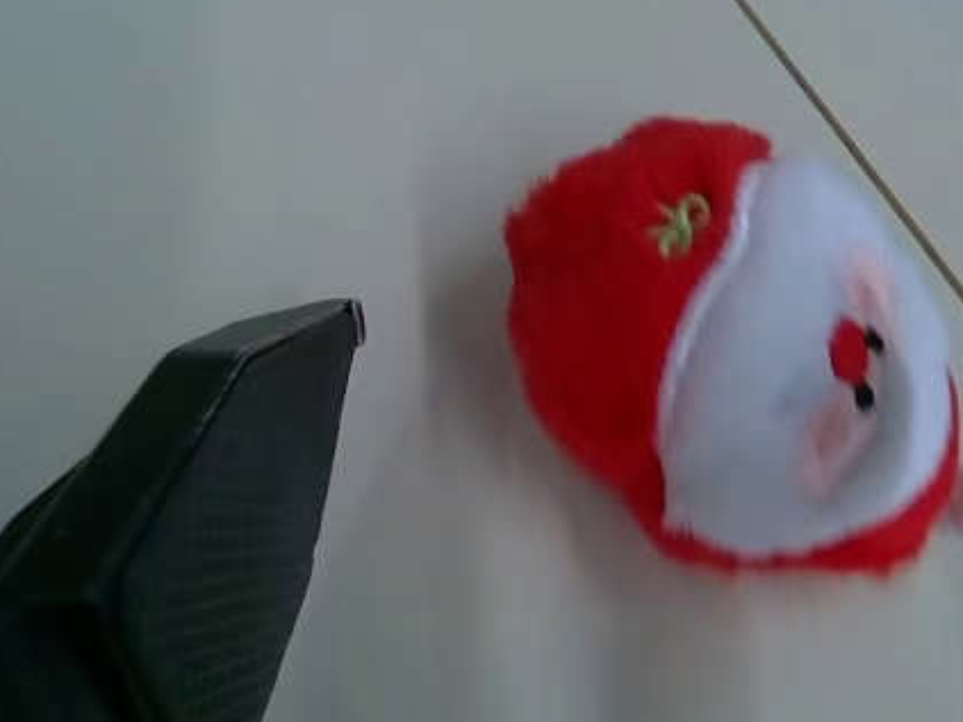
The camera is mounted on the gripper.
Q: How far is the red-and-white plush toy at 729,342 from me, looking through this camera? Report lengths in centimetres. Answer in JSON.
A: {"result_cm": 12.7}
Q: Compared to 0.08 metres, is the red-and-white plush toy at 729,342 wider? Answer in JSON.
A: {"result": false}
